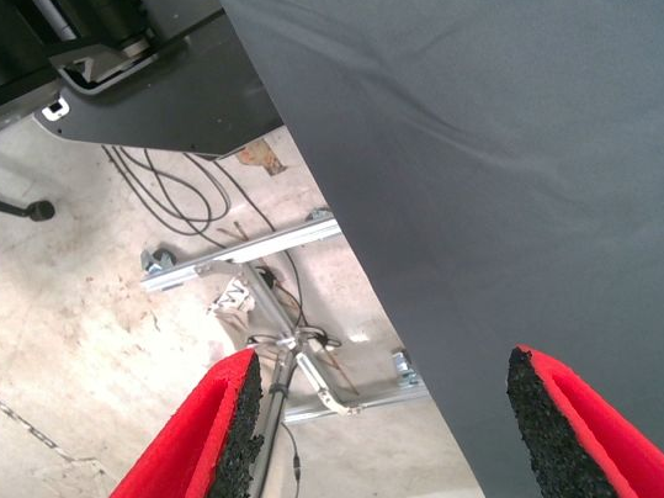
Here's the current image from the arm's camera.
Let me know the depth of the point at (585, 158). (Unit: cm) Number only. 25.7
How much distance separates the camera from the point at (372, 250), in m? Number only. 0.311
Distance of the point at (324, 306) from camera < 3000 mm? Yes.
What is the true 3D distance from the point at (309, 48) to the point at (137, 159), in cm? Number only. 124.7
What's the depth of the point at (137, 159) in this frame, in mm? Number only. 1357
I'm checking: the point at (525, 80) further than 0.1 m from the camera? Yes.
